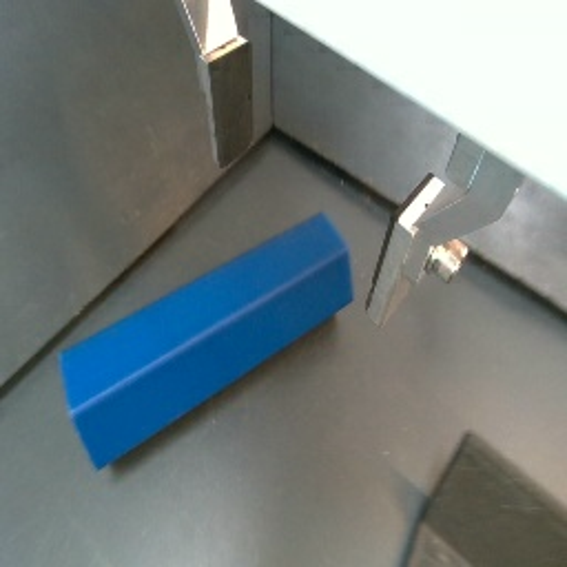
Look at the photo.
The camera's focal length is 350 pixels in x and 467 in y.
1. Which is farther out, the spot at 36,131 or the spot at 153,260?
the spot at 153,260
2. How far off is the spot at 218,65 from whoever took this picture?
around 14.9 cm
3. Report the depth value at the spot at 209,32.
around 14.5 cm
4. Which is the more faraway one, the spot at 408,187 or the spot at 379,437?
the spot at 408,187
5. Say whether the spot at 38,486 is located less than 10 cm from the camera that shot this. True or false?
false
